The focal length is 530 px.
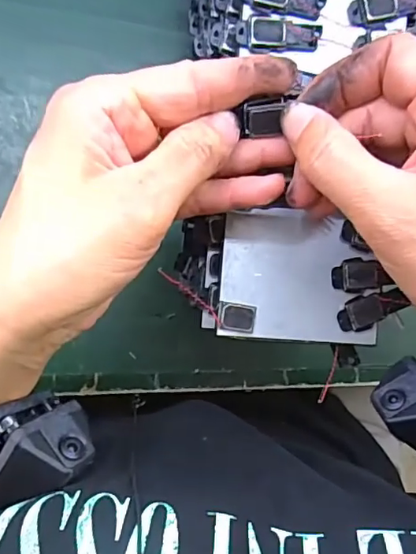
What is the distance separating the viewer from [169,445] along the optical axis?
0.264m

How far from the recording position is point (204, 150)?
200mm

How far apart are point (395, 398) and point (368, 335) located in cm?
3.7

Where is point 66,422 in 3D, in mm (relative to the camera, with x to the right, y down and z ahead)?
(-60, 62, 225)

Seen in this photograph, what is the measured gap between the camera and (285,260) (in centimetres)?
25.7

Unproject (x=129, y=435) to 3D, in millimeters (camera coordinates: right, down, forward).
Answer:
(-41, 82, 273)

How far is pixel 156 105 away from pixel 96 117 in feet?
0.074

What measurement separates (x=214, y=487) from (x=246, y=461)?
0.094 feet

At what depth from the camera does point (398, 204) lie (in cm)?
18.2

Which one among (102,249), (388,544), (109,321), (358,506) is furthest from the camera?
(109,321)

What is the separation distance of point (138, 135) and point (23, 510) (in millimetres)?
151

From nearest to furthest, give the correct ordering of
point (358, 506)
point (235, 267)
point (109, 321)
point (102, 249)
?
1. point (102, 249)
2. point (358, 506)
3. point (235, 267)
4. point (109, 321)

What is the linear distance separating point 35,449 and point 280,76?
17.7cm

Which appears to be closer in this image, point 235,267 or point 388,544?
point 388,544

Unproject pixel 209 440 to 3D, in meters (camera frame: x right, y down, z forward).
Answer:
(0.001, 0.086, 0.273)

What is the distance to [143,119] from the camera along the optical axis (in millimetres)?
197

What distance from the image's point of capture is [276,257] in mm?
257

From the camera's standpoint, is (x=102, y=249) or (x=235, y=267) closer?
(x=102, y=249)

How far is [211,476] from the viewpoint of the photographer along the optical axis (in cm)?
23.8

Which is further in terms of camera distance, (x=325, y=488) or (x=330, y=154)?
(x=325, y=488)

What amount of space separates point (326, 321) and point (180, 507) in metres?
0.110

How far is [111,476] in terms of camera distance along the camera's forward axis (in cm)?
22.8

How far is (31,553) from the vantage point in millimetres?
185
